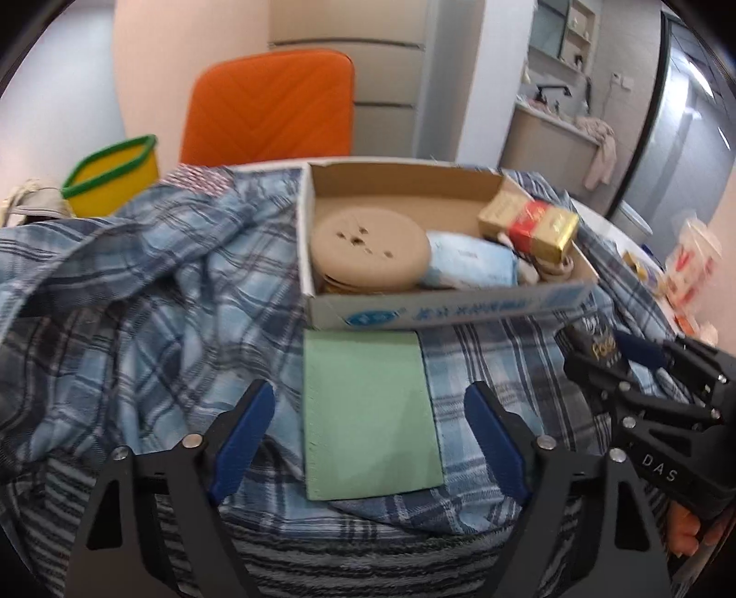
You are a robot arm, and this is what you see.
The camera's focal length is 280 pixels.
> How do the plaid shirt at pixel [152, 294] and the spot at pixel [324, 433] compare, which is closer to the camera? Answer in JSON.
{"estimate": "spot at pixel [324, 433]"}
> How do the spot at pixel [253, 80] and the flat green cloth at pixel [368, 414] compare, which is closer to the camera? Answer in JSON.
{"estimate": "flat green cloth at pixel [368, 414]"}
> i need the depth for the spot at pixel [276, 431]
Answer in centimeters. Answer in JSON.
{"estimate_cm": 11.7}
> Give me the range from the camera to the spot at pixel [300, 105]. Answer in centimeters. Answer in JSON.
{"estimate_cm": 35.8}
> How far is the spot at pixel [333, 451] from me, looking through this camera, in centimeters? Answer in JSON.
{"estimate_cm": 12.2}
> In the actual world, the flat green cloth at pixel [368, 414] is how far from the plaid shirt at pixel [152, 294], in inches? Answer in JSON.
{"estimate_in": 6.7}
